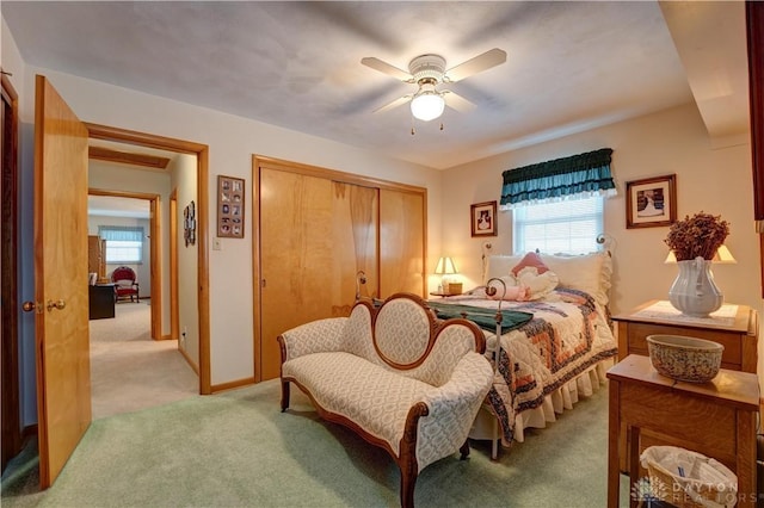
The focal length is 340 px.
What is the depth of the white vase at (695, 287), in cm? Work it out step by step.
Edge pixels: (697, 257), (696, 317)
Physical size ~ 30.9 cm
Size in the image = sqrt((697 - 696)**2 + (317 - 257)**2) = 60 px
Distance = focal length * physical size / size in the image = 340 * 30.9 / 60 = 175.1 cm
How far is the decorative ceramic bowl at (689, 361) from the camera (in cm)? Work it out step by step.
Edge pixels: (648, 356), (721, 361)
Physical size ~ 24.3 cm
Size in the image = sqrt((721 - 648)**2 + (361 - 356)**2) = 73 px
Distance = focal length * physical size / size in the image = 340 * 24.3 / 73 = 113.2 cm
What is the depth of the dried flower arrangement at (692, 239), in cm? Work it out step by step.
Edge pixels: (666, 235), (728, 235)
Physical size ~ 31.7 cm
Size in the image = 728 - 666 = 62 px
Distance = focal length * physical size / size in the image = 340 * 31.7 / 62 = 173.8 cm
